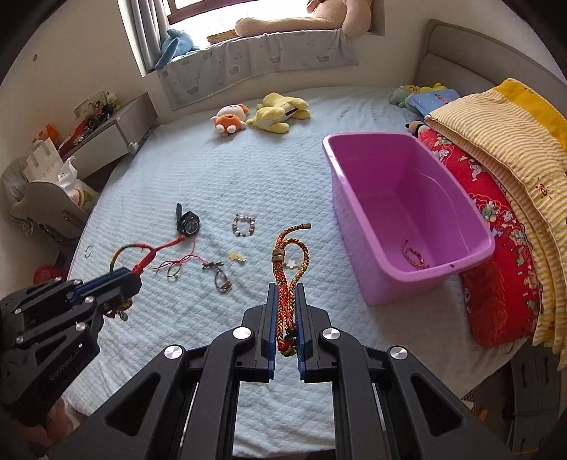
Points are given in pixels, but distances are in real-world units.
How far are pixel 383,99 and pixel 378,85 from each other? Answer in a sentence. The direct distance between pixel 383,99 and pixel 378,85 works out to 26.0 cm.
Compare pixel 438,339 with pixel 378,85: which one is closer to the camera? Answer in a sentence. Between pixel 378,85 and pixel 438,339, the nearer to the camera turns out to be pixel 438,339.
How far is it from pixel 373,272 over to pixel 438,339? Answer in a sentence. Between pixel 373,272 and pixel 438,339, the distance is 24.0 cm.
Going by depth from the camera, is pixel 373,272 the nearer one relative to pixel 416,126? Yes.
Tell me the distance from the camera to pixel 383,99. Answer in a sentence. Pixel 383,99 appears at a camera distance of 94.0 cm.
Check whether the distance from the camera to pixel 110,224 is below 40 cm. No.
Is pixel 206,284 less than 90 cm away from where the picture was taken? Yes.
